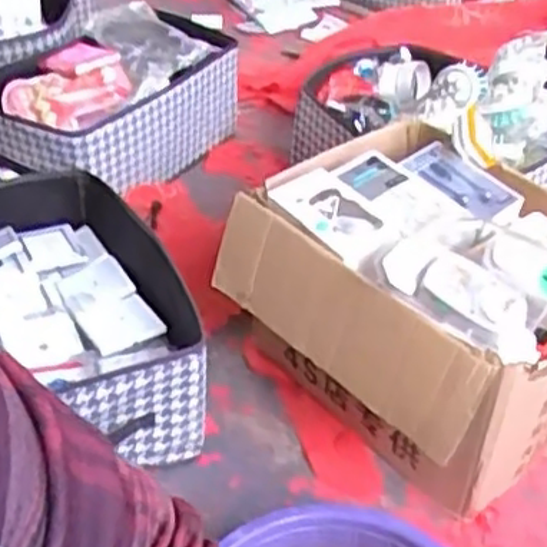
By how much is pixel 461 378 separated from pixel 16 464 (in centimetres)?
60.5

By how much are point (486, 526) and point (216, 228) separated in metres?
0.678

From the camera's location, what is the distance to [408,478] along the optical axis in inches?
39.79

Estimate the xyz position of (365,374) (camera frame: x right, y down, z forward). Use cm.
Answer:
(9.7, 10.7, 88.9)

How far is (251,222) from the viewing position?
97.6 cm

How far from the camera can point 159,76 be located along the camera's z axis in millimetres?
1532

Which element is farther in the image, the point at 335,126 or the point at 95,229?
the point at 335,126

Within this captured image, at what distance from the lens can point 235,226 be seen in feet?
3.261

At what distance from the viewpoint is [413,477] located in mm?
1008

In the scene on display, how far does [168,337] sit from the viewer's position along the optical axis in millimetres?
1076

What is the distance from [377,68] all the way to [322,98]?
0.633ft

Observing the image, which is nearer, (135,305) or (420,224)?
(420,224)

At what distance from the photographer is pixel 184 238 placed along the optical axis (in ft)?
4.788

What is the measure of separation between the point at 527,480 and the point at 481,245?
0.979 ft

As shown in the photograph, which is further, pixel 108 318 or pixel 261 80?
pixel 261 80

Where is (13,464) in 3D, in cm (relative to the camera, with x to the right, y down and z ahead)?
(-7.7, 5.7, 25.5)

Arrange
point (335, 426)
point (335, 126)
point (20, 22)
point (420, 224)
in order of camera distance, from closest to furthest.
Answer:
point (420, 224)
point (335, 426)
point (335, 126)
point (20, 22)

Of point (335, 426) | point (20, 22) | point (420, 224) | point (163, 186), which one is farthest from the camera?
point (20, 22)

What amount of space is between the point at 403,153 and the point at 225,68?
602 mm

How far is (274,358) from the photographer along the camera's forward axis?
1158 millimetres

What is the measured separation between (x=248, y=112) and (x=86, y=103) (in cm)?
49.2

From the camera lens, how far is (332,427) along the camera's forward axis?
3.556ft

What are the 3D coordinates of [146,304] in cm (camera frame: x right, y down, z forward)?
(-16.6, 4.1, 112.3)
